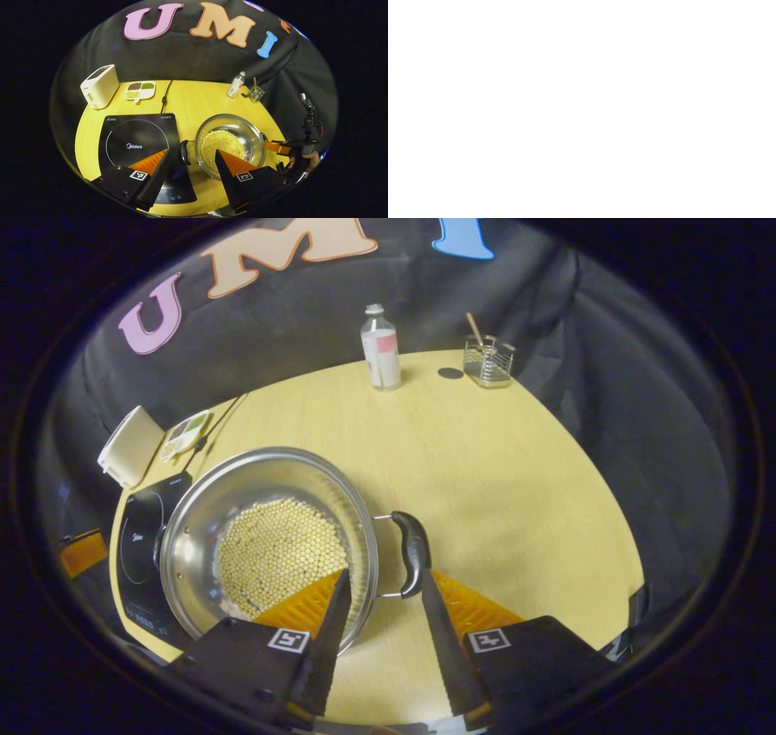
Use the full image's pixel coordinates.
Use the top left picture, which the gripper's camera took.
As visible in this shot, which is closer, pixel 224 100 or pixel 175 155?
pixel 175 155

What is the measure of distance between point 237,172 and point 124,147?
0.893 ft

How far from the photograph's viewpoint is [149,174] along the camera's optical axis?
71mm

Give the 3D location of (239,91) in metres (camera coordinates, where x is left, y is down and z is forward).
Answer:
(-0.339, -0.166, 0.655)

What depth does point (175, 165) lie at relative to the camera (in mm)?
210

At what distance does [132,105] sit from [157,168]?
0.37 metres

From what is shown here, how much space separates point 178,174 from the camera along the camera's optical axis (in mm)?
195

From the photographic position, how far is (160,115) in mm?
309

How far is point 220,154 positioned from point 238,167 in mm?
46

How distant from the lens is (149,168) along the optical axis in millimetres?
84

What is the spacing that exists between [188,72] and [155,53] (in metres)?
0.24

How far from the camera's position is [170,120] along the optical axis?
1.001 feet

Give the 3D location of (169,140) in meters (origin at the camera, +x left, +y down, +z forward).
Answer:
(0.072, 0.094, 0.256)

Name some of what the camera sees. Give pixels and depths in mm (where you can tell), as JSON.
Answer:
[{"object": "wooden table", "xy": [196, 100], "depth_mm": 478}, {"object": "steel pot", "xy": [239, 127], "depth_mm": 326}, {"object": "white toaster", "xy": [100, 86]}, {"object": "glass holder", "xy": [255, 93]}, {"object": "black induction cooktop", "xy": [138, 142], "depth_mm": 223}, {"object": "divided dish", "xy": [140, 89], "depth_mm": 423}]

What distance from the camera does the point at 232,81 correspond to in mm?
477

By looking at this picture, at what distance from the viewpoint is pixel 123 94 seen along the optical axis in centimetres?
39.4

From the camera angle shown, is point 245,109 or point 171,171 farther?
point 245,109

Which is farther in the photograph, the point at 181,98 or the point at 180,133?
the point at 181,98
